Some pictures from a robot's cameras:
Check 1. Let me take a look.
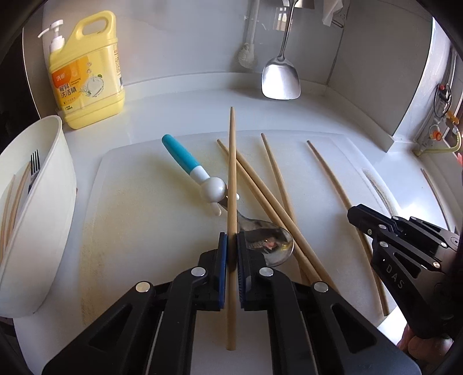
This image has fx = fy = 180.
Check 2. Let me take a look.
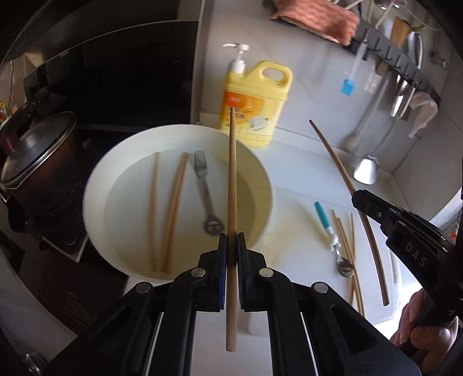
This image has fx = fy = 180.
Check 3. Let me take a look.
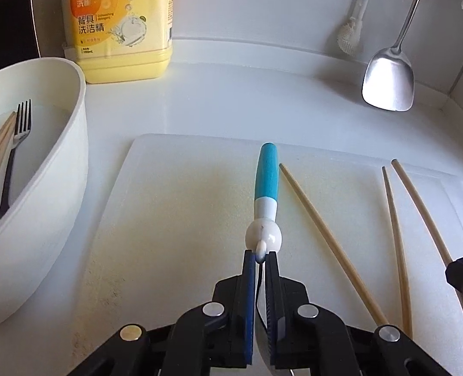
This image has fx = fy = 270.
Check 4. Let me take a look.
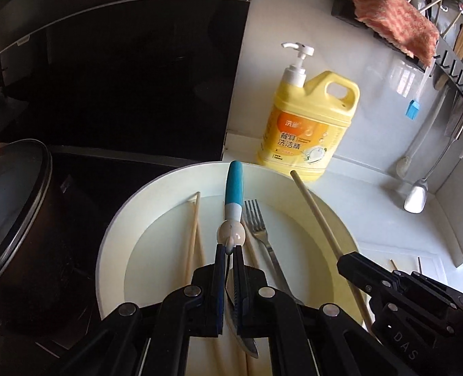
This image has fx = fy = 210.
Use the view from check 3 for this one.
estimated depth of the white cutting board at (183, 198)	0.195 m
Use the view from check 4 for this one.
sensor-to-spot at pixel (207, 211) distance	0.284 m
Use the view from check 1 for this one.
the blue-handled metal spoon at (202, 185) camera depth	0.144 m
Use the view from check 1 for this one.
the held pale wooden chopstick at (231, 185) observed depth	0.144 m
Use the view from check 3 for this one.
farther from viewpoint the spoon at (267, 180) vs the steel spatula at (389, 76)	the steel spatula
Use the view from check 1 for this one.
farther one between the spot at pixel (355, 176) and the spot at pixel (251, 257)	the spot at pixel (355, 176)
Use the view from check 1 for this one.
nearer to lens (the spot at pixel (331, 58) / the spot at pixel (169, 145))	the spot at pixel (169, 145)
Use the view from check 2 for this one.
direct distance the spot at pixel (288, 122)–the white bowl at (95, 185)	0.479 m
